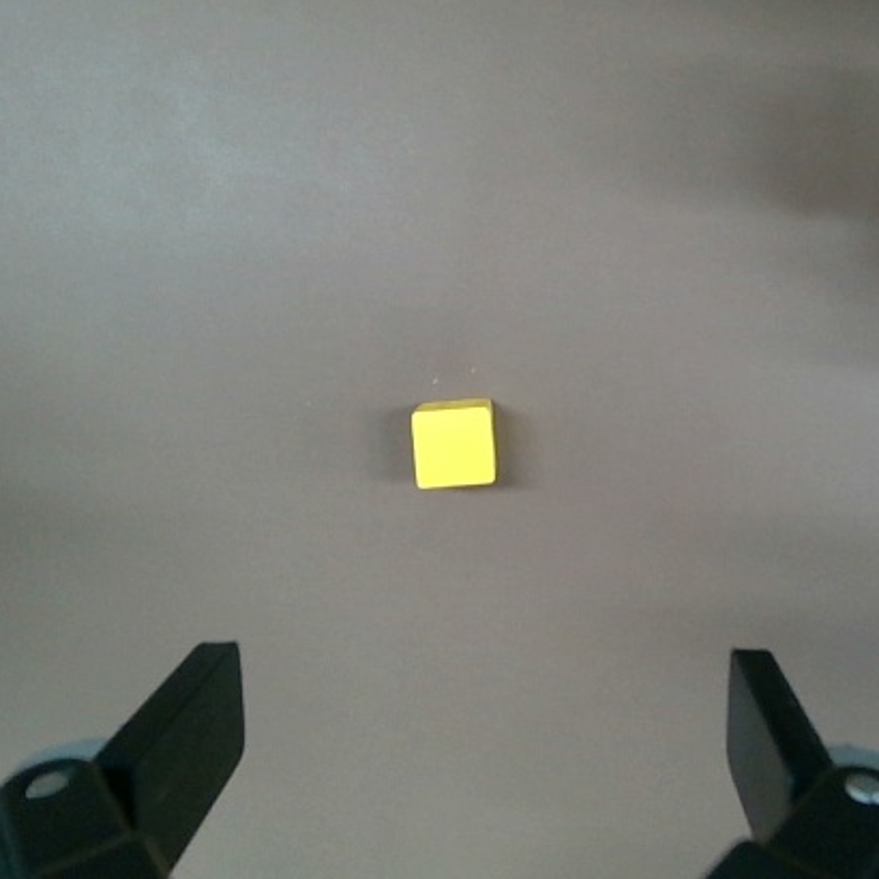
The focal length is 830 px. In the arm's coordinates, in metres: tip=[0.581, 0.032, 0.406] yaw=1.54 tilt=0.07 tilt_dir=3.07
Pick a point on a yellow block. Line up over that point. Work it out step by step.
Yellow block: at (453, 429)
Spot straight below the gripper: (525, 426)
Error right in the image ≈ -0.045 m
Error up in the image ≈ 0.005 m
Image right, in the arm's axes = (cos(yaw), sin(yaw)) = (cos(1.54), sin(1.54)) = (0.031, 1.000)
Image up, in the arm's axes = (-sin(yaw), cos(yaw)) = (-1.000, 0.031)
Move = error right · image right + error up · image up = -0.045 · (0.031, 1.000) + 0.005 · (-1.000, 0.031) = (-0.006, -0.045) m
Target = tip + move = (0.581, 0.032) + (-0.006, -0.045) = (0.575, -0.013) m
Length of the move = √((-0.006)² + (-0.045)²) = 0.045 m
Lined up already (within 0.02 m)? 0.045 ≥ 0.02, so no
